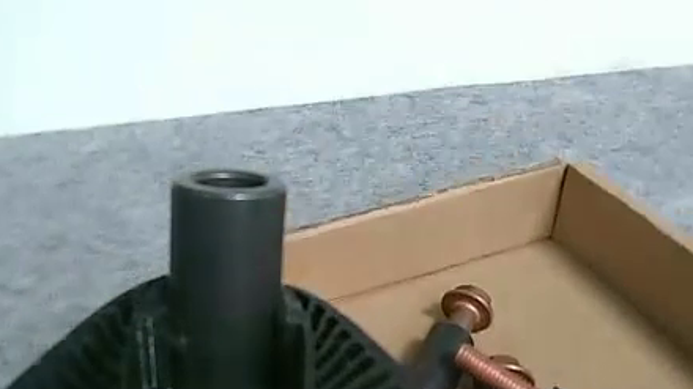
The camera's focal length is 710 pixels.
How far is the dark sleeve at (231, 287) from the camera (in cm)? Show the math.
Physical size ≈ 1.9 cm
Edge pixels: (169, 286), (282, 288)
Size in pixels = √((282 − 169)² + (288 − 286)²) = 113 px
Depth = focal length × physical size ÷ size in pixels = 710 × 1.9 ÷ 113 = 11.9 cm
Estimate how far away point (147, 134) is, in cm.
45.5
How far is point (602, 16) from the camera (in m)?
0.453
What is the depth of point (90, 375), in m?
0.098
